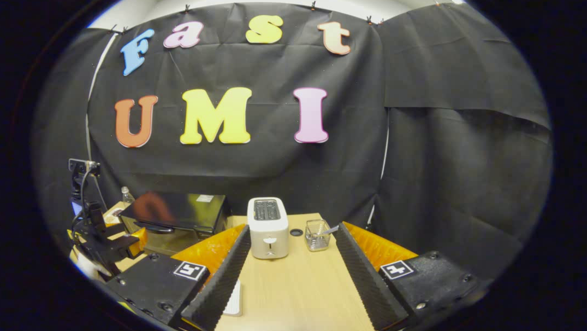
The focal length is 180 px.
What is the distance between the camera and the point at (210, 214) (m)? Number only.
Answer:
0.449
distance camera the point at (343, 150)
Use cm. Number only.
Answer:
88.6
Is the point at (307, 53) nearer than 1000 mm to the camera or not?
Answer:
Yes.
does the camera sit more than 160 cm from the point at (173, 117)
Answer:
No.
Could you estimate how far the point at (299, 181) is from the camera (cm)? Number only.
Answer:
88.6
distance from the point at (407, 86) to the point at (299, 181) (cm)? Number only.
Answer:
77.7
